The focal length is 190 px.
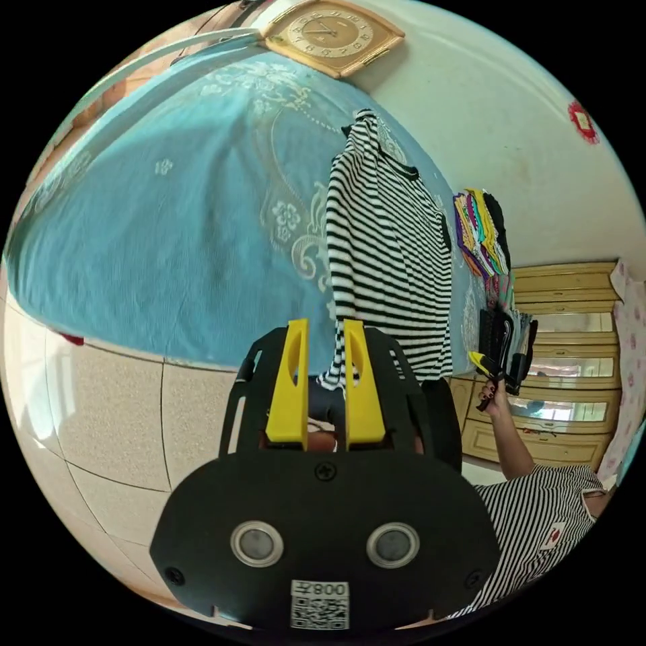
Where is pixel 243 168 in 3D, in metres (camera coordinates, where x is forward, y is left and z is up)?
(0.192, 0.115, 0.222)

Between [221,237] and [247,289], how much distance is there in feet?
0.233

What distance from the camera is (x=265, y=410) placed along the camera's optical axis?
0.227 ft

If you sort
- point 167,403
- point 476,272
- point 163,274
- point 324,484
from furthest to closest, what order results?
point 476,272, point 167,403, point 163,274, point 324,484

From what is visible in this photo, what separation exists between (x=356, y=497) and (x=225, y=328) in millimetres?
205

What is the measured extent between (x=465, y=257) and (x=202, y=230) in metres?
1.083

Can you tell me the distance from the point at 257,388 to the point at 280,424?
2.0cm

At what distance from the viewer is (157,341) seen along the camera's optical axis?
0.155m

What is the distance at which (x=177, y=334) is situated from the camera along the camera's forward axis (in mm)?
168

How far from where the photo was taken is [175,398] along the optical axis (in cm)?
60.9

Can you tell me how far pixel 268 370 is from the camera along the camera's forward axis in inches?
3.36

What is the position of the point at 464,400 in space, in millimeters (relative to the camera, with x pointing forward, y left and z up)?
(1518, -1394, -725)

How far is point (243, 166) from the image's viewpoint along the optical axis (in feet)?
0.630

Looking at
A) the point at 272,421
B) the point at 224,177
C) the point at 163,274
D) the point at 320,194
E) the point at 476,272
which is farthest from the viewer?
the point at 476,272

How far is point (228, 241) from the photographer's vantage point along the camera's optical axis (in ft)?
0.630

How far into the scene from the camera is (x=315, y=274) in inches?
10.67

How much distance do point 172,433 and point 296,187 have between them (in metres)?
0.984

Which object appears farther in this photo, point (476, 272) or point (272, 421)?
point (476, 272)

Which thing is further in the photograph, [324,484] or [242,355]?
[242,355]

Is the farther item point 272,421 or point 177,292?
point 177,292

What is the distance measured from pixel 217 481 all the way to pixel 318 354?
0.787 ft

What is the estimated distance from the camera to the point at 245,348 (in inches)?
8.52

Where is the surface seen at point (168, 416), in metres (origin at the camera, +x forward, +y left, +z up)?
(0.585, 0.670, -0.373)
